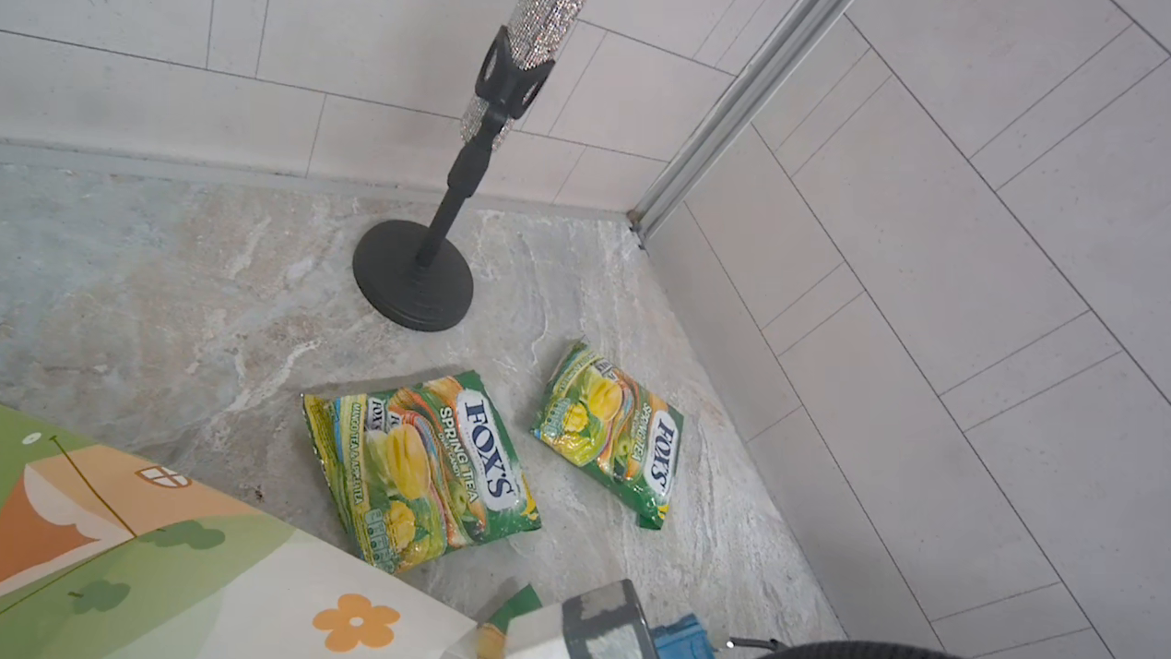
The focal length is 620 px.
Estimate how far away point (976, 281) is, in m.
0.566
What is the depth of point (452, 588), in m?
0.432
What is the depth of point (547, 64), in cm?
43.2
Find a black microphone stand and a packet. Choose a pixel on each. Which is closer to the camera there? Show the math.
Black microphone stand: at (412, 272), depth ~ 55.1 cm
Packet: at (419, 461), depth ~ 44.6 cm
Compare the depths: 44.6 < 55.1
Closer: packet
